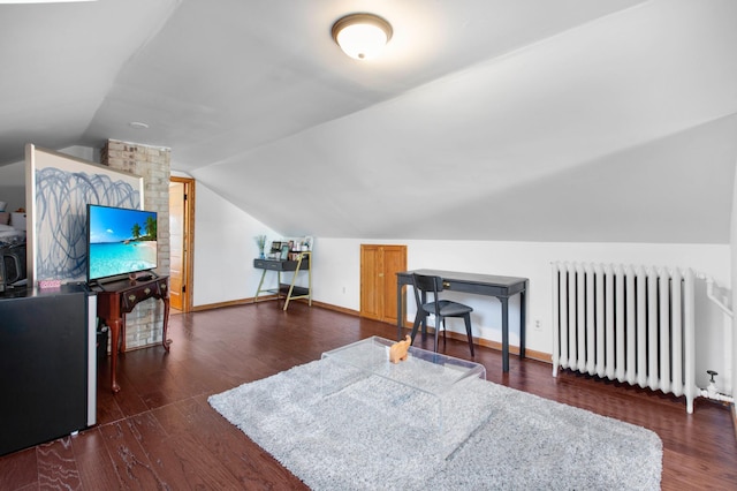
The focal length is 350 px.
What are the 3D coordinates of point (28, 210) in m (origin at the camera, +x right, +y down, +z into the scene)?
(-2.25, -0.23, 2.32)

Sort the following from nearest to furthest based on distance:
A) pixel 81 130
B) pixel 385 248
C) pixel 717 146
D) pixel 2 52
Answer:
pixel 2 52 < pixel 717 146 < pixel 81 130 < pixel 385 248

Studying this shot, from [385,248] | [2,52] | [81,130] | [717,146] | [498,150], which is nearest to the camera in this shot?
[2,52]

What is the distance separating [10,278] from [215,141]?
198cm

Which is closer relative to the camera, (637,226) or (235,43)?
(235,43)

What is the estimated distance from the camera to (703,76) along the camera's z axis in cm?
167

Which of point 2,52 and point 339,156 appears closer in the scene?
point 2,52

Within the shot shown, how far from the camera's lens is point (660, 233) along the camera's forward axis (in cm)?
264

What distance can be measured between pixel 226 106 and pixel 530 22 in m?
2.10

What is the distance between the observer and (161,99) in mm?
2562

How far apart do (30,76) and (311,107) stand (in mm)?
1561

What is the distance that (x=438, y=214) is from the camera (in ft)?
12.1

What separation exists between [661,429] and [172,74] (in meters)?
3.69

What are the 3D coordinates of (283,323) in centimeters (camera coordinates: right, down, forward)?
(-112, 103, 467)

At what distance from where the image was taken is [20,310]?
74.3 inches

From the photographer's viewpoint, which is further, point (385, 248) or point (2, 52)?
point (385, 248)

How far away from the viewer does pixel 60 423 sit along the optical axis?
2023 mm

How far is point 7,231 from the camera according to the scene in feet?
9.33

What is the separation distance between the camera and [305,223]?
537 cm

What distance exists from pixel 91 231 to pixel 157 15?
1.88 meters

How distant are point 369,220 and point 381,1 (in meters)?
3.05

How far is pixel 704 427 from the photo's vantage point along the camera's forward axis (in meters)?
2.17

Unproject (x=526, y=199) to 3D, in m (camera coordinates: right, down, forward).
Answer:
(1.32, -0.38, 2.93)
